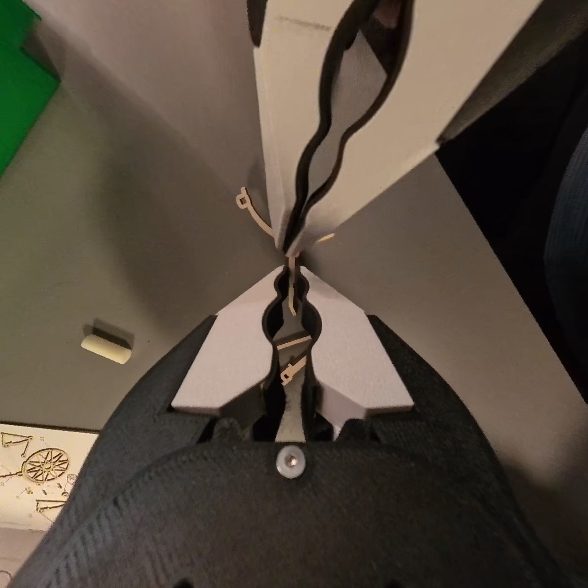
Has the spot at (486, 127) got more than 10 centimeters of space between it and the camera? yep
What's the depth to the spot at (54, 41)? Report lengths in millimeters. approx. 140 millimeters
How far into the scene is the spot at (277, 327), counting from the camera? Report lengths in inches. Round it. approx. 4 inches
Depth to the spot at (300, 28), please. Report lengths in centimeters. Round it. approx. 6 centimeters
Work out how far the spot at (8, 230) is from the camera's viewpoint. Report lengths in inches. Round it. approx. 6 inches
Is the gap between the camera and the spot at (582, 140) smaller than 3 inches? nope
